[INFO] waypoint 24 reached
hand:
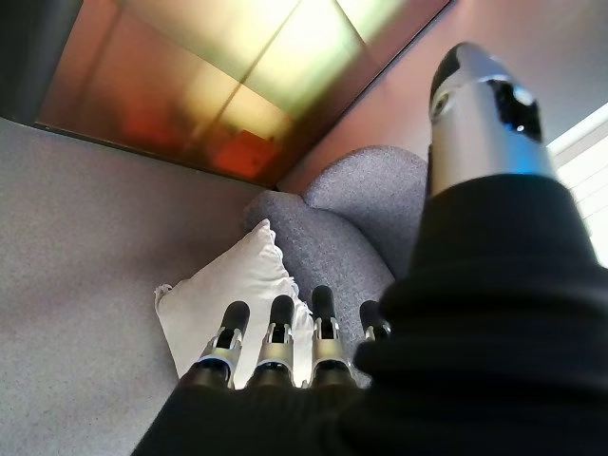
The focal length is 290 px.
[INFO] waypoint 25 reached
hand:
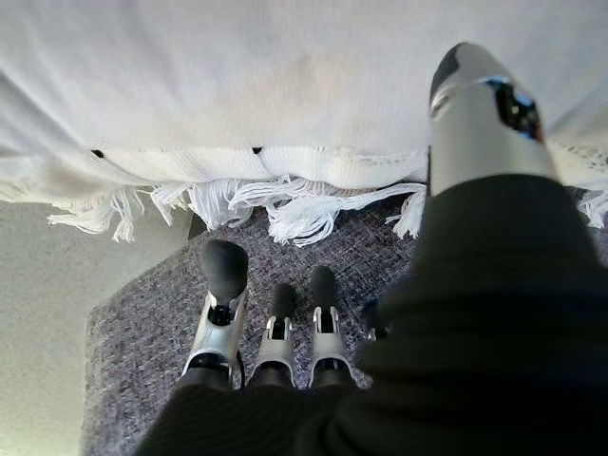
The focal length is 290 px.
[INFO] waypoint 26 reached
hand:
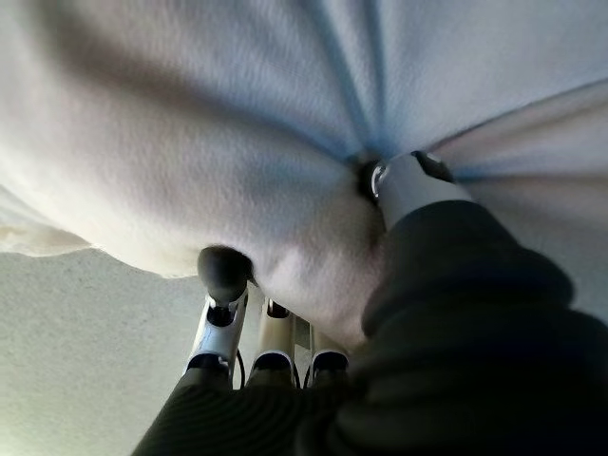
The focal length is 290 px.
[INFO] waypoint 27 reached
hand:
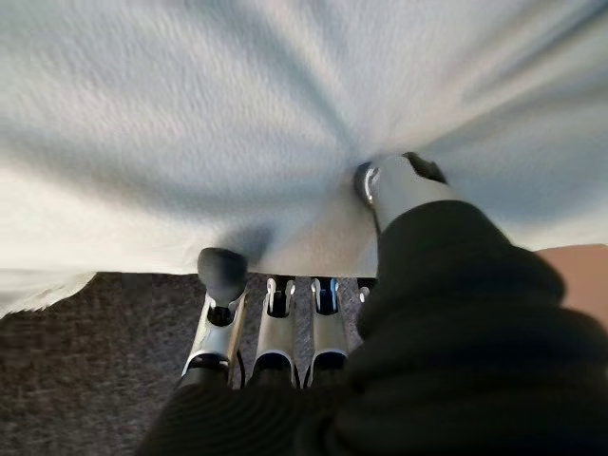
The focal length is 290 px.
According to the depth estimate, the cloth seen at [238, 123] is 0.07 m from the camera.
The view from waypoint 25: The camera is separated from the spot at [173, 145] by 0.16 m.
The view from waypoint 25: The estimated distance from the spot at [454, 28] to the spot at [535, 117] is 0.07 m.
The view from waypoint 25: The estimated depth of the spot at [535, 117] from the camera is 0.06 m.
